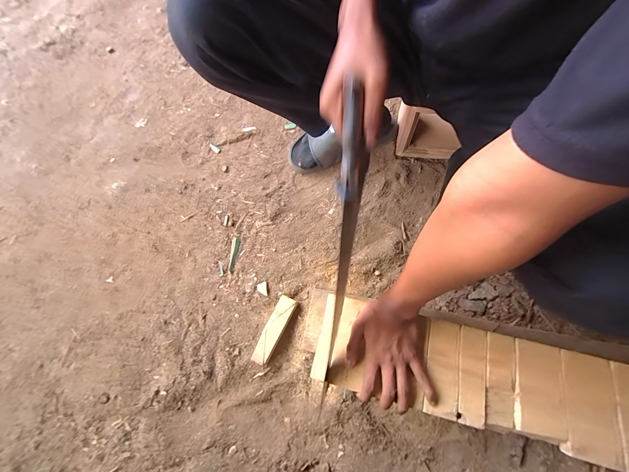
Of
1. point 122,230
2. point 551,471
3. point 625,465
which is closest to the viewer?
point 625,465

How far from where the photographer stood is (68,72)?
2.665 feet

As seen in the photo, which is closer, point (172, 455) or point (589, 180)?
point (589, 180)

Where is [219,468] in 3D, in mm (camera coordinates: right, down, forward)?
(-155, 381, 441)

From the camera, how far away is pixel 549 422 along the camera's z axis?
35.5cm

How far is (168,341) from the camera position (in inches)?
20.62

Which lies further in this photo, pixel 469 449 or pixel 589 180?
pixel 469 449

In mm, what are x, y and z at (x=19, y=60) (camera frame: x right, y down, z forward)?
(-920, -548, 839)

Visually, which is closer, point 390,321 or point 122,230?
point 390,321

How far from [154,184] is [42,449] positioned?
0.55m

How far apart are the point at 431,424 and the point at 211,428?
0.38 meters

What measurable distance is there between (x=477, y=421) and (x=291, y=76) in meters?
0.52

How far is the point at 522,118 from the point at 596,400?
0.45 meters

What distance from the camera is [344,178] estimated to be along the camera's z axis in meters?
0.30

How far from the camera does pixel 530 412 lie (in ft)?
1.18

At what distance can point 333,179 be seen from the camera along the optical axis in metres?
0.63

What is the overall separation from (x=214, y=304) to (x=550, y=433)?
56.1 centimetres

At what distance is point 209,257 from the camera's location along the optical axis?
0.58 meters

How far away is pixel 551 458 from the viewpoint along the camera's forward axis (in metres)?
0.42

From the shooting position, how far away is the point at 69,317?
0.55 m

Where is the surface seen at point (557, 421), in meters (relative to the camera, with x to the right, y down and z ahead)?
(0.321, 0.244, 0.355)

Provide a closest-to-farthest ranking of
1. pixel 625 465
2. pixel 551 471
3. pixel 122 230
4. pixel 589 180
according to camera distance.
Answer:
1. pixel 589 180
2. pixel 625 465
3. pixel 551 471
4. pixel 122 230

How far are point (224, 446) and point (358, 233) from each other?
459mm
